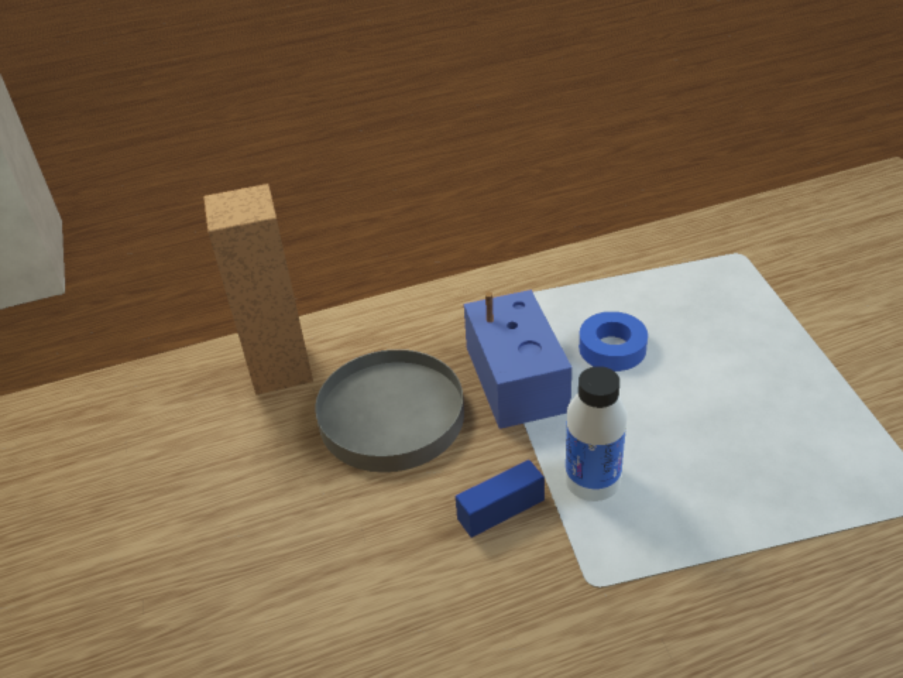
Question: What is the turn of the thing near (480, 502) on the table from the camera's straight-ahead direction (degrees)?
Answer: Approx. 63°

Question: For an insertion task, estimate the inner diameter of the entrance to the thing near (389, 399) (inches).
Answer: Approx. 5.0 inches

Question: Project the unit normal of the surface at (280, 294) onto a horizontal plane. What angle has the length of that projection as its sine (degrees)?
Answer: Approx. 90°

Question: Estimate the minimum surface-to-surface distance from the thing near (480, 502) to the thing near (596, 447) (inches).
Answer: Approx. 0.9 inches

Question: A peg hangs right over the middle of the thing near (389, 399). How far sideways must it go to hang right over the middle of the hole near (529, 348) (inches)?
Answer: Approx. 4.9 inches

